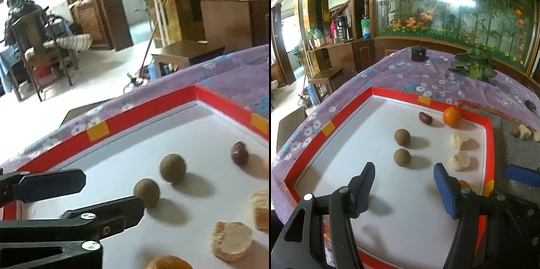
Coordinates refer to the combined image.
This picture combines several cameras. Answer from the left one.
[request] How far into the scene is the spot at pixel (121,55), counting from the camera? Measure in m.
[reply] It's roughly 3.48 metres from the lens.
[request] Estimate the real-world distance between the spot at pixel (48,234) and the spot at pixel (121,55). Measure in m.
[reply] Somewhere around 3.54 metres.
[request] Determine whether the spot at pixel (48,234) is positioned farther from the camera than the spot at pixel (53,40). (Y/N)
[reply] N
